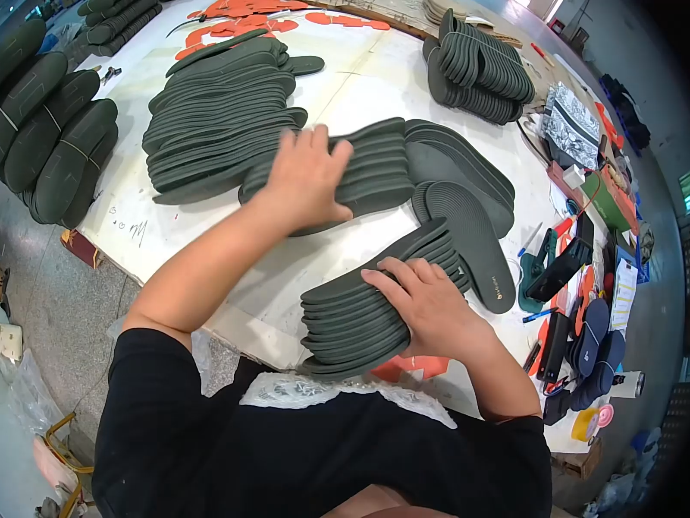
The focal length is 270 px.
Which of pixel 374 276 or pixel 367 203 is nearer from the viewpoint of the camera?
pixel 374 276

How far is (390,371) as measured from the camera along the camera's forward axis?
390 mm

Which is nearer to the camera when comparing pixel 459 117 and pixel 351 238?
pixel 351 238

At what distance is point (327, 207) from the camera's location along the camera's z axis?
1.012 ft

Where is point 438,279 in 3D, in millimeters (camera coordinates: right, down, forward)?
(115, 25, 314)

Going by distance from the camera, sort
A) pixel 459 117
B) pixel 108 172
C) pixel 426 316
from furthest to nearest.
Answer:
pixel 459 117 → pixel 108 172 → pixel 426 316

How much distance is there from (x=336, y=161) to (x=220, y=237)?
158mm

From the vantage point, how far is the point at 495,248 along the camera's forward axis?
414 millimetres

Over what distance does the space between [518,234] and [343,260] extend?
397 millimetres

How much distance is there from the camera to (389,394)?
28.6cm

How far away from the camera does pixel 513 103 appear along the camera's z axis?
47.7 cm

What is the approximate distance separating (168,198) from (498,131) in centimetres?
75.2

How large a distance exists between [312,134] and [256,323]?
28.0cm

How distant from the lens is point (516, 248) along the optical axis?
19.08 inches

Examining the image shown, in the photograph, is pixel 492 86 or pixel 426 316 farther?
pixel 492 86

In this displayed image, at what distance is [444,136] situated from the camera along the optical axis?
1.435 feet

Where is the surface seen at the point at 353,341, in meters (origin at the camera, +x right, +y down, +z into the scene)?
(0.011, 0.096, 0.302)

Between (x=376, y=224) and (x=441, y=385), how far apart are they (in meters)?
0.303

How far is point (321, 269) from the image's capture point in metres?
0.411

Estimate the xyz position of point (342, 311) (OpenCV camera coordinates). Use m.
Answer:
(-0.003, 0.061, 0.306)

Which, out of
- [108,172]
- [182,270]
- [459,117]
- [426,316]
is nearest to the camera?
[182,270]

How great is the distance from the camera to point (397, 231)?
0.441 metres

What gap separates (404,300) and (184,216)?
1.242 ft
